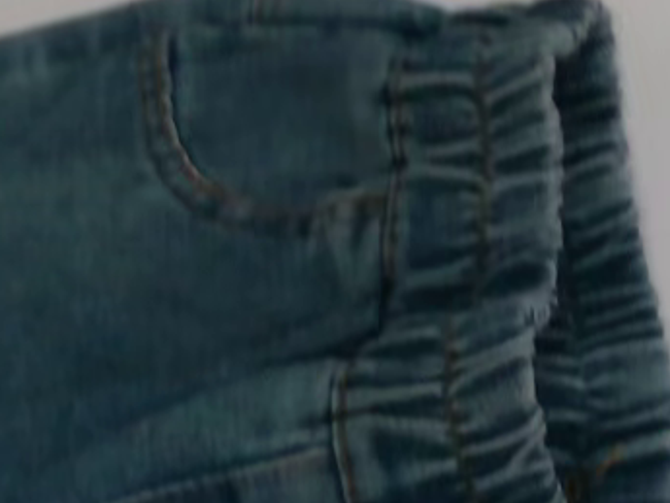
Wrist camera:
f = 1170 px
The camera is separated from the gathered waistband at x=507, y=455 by 0.260m.
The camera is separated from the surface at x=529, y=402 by 0.265m.
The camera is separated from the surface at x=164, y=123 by 0.353m.
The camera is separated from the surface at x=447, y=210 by 0.296m.
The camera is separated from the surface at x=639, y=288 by 0.284m.
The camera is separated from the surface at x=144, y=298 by 0.326m.
